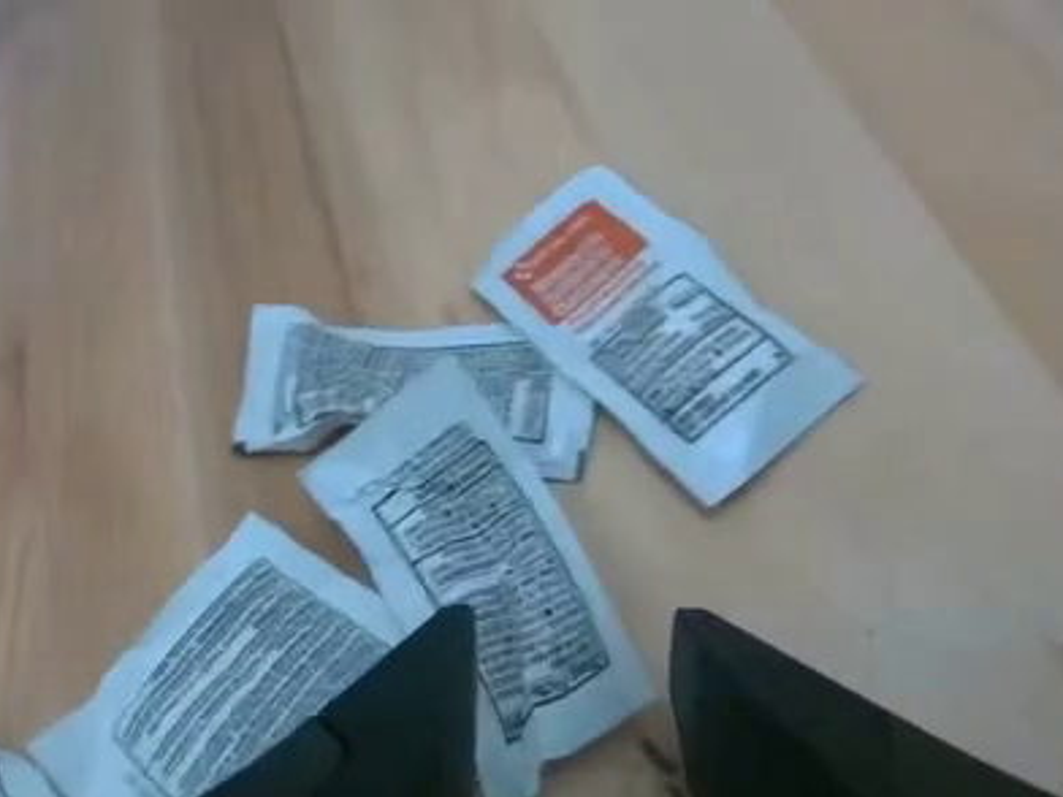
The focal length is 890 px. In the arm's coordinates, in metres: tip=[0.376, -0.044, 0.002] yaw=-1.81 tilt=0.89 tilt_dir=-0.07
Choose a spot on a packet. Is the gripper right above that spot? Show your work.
Packet: pixel (470, 554)
Where the gripper would land: (589, 671)
Error right in the image ≈ -0.016 m
Error up in the image ≈ 0.019 m
Image right, in the arm's axes = (cos(yaw), sin(yaw)) = (cos(-1.81), sin(-1.81)) = (-0.237, -0.972)
Image up, in the arm's axes = (-sin(yaw), cos(yaw)) = (0.972, -0.237)
Move = error right * image right + error up * image up = -0.016 * (-0.237, -0.972) + 0.019 * (0.972, -0.237) = (0.022, 0.011) m
New position = tip + move = (0.376, -0.044) + (0.022, 0.011) = (0.398, -0.033) m
Length of the move = sqrt(0.022^2 + 0.011^2) = 0.025 m
Lined up (within 0.02 m)? 0.025 >= 0.02, so no
